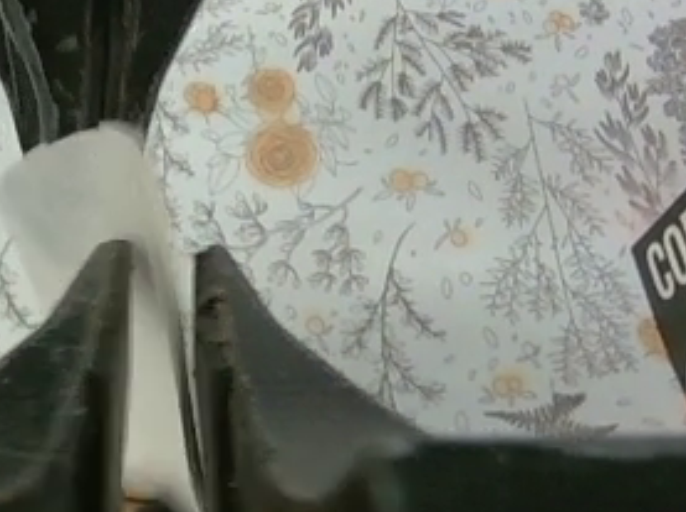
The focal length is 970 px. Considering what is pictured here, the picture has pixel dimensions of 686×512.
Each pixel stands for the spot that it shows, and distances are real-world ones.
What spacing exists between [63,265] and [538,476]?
135mm

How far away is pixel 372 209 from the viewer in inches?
20.62

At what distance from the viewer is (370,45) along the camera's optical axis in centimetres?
55.9

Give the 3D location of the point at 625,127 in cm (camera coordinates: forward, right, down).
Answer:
(55.9, 15.2, -7.2)

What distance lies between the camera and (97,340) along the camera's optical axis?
4.09 inches

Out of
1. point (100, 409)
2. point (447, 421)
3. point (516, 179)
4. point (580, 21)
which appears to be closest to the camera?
point (100, 409)

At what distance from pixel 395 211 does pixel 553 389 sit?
0.381ft

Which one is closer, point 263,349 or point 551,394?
point 263,349

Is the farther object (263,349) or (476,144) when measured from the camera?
(476,144)

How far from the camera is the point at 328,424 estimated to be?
0.277 ft

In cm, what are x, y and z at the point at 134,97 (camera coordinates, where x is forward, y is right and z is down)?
(14.1, -3.1, -2.4)

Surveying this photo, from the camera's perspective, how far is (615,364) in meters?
0.510

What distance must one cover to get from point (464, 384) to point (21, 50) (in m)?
0.394

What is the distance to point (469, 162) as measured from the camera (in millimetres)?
540

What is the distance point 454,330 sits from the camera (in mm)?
506

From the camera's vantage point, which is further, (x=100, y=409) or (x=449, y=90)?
(x=449, y=90)

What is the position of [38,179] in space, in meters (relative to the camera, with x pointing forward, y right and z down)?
(0.149, -0.048, -0.012)

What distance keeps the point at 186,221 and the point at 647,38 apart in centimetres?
28.7

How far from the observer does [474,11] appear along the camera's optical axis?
57.7 cm

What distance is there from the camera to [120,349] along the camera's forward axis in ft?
0.396

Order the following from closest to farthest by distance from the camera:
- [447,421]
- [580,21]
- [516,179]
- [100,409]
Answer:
1. [100,409]
2. [447,421]
3. [516,179]
4. [580,21]

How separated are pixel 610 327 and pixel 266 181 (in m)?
0.187

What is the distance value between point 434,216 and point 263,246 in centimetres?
9.2
